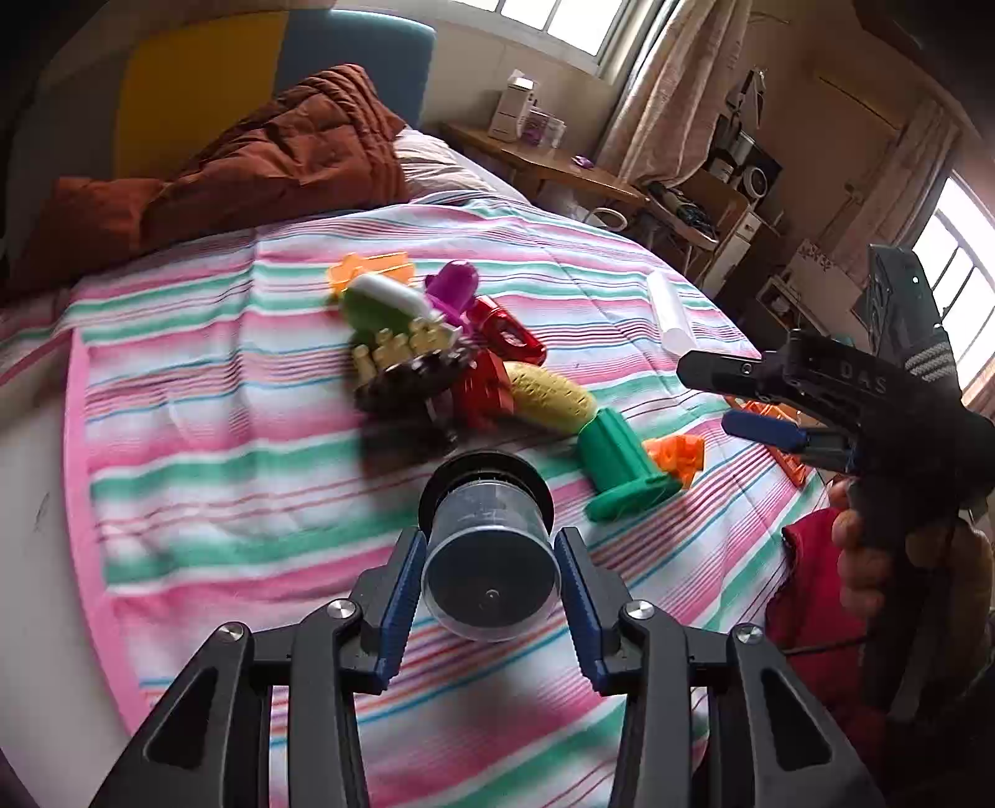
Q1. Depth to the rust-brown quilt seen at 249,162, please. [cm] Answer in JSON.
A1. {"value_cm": 25}

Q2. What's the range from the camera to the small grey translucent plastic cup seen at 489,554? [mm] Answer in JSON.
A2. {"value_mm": 99}

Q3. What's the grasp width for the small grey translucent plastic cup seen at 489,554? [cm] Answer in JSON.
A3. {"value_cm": 3}

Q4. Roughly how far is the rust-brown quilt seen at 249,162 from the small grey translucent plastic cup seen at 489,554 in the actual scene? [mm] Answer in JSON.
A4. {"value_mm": 419}

